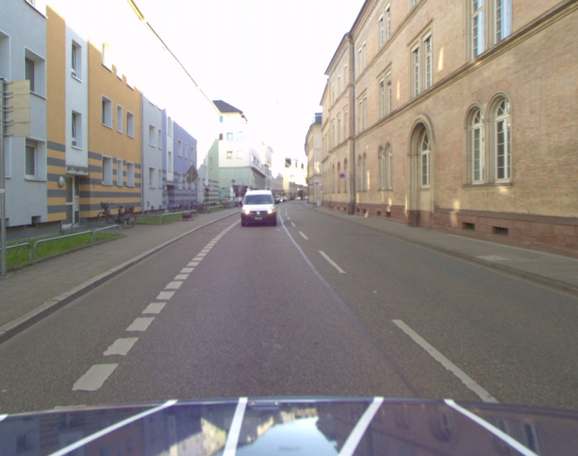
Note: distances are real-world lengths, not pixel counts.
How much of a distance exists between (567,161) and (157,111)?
22760mm

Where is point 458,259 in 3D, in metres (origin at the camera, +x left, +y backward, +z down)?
(-4.22, -10.92, 0.76)

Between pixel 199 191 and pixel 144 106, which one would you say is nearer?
pixel 144 106

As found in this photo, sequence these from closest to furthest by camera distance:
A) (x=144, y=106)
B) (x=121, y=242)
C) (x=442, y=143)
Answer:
(x=121, y=242) → (x=442, y=143) → (x=144, y=106)

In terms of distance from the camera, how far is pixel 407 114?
2017 cm

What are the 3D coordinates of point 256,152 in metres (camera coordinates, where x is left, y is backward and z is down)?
(6.65, -75.53, -14.60)

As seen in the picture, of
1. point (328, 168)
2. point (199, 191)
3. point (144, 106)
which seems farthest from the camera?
point (328, 168)

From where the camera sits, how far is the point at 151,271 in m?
8.67

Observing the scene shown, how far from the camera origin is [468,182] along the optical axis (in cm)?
1471

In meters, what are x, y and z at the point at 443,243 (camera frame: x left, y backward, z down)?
(-4.86, -13.76, 0.45)

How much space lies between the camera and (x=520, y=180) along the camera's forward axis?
11.8 m

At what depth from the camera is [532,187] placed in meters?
11.3

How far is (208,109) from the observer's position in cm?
4346

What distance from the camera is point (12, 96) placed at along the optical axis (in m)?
6.35

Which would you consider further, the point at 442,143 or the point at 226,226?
the point at 226,226

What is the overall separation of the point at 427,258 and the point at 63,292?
9.00 metres

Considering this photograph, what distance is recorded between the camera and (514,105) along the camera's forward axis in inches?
468

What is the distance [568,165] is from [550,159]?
24.4 inches

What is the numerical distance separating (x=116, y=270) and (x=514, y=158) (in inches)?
433

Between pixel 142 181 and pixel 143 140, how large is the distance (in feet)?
8.12

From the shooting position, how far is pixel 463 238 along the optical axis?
14821 millimetres

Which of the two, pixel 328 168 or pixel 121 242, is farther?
pixel 328 168

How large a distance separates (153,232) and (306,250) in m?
7.48
